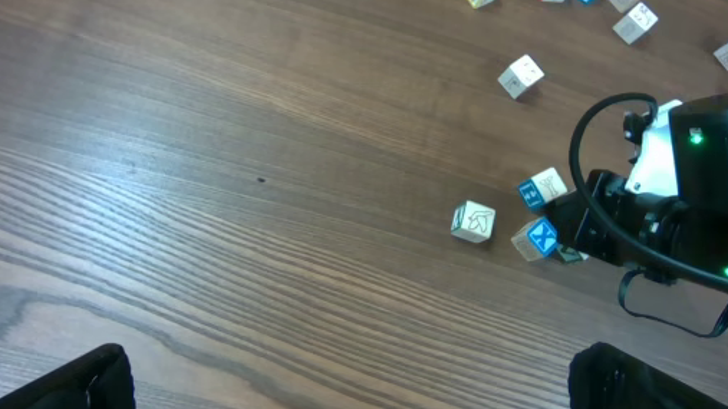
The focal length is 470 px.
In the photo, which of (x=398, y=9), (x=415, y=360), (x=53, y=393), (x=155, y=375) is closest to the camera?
(x=53, y=393)

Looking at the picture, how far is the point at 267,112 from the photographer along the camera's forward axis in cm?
46.3

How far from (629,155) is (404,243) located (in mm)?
291

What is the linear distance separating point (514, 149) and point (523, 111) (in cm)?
5.0

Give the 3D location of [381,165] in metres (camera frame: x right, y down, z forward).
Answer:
(0.017, -0.039, 0.470)

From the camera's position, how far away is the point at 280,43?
486mm

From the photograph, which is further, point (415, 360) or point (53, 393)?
point (415, 360)

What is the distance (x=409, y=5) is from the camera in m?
0.530

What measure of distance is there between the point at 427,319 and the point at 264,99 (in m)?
0.266

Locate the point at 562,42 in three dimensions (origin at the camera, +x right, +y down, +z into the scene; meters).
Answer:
(0.238, -0.195, 0.557)

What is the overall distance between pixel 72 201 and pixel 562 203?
44.3cm

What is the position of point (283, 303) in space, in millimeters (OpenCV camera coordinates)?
(-72, 88, 416)

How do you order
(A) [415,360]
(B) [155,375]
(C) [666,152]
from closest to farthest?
1. (C) [666,152]
2. (B) [155,375]
3. (A) [415,360]

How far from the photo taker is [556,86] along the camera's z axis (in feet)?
1.765

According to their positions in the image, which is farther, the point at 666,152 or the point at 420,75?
the point at 420,75

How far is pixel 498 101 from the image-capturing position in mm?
518

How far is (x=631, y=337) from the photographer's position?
1.543 ft

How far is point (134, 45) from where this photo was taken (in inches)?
17.92

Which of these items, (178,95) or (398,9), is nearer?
(178,95)

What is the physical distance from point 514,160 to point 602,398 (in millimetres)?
437

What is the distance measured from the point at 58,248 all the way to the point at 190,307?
123 millimetres

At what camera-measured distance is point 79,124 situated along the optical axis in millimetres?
425

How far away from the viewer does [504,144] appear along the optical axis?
0.504m
